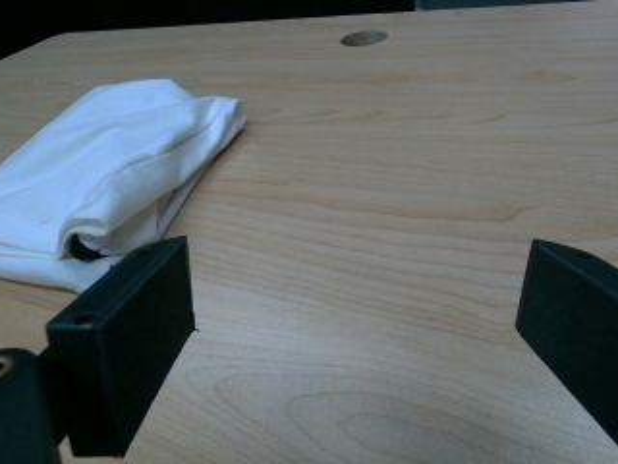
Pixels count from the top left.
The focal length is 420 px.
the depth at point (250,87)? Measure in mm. 385 mm
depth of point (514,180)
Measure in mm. 225 mm
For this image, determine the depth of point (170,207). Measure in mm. 249 mm
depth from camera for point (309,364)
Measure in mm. 163 mm
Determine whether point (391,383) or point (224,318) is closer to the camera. point (391,383)
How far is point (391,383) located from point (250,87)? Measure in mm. 310 mm
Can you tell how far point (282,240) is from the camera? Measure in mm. 220 mm
